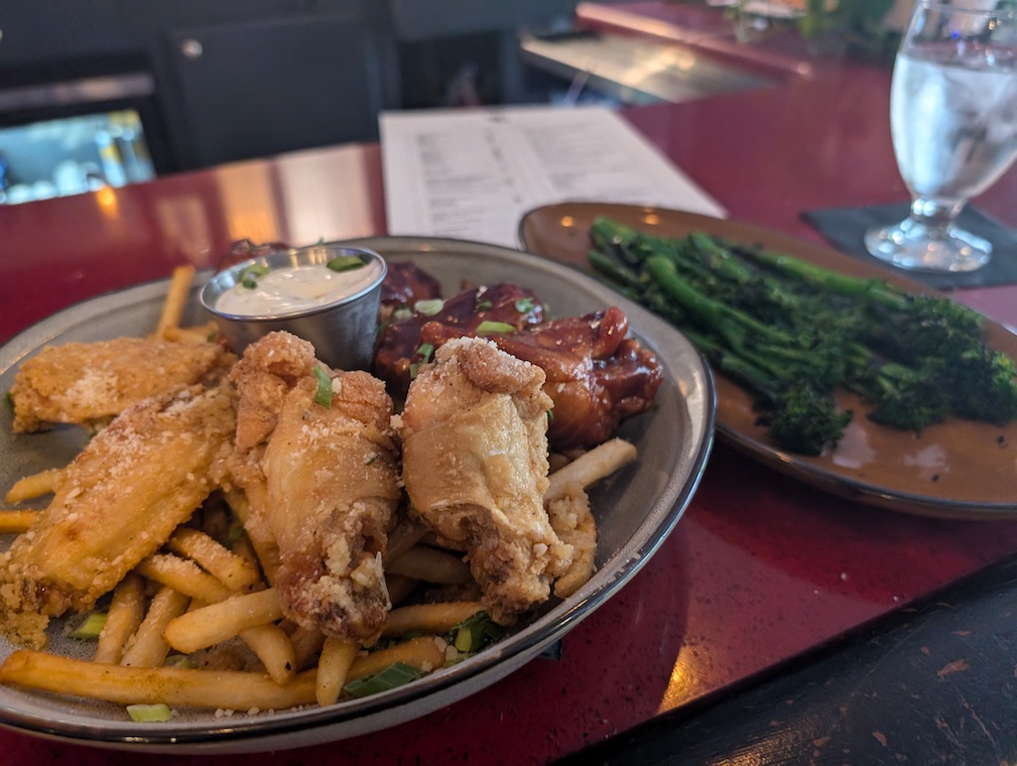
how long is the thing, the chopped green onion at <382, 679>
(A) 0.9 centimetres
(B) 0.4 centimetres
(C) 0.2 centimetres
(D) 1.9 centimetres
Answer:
(D) 1.9 centimetres
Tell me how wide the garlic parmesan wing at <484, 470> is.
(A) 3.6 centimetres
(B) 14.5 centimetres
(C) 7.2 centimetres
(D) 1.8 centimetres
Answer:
(A) 3.6 centimetres
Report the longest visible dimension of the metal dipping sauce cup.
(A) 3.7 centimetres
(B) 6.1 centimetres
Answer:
(B) 6.1 centimetres
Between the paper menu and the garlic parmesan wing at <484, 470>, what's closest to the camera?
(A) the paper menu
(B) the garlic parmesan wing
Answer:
(B) the garlic parmesan wing
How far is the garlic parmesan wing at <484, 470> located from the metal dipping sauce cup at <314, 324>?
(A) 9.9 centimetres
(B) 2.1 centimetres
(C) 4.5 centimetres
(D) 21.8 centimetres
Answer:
(A) 9.9 centimetres
